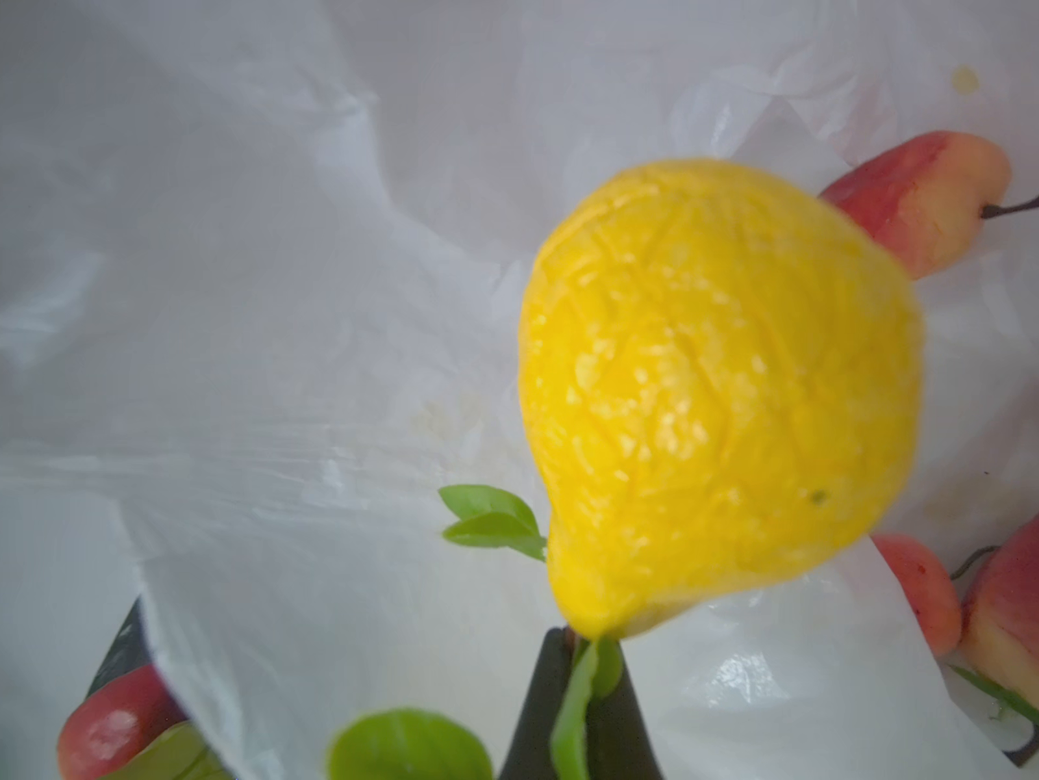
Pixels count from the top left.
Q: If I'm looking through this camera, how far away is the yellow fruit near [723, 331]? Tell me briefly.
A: The camera is 5.4 centimetres from the yellow fruit near [723, 331].
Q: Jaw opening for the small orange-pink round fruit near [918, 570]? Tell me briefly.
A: Something like 1.8 centimetres.
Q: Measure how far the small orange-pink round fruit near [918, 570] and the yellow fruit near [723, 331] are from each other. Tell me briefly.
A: Best guess: 18.0 centimetres.
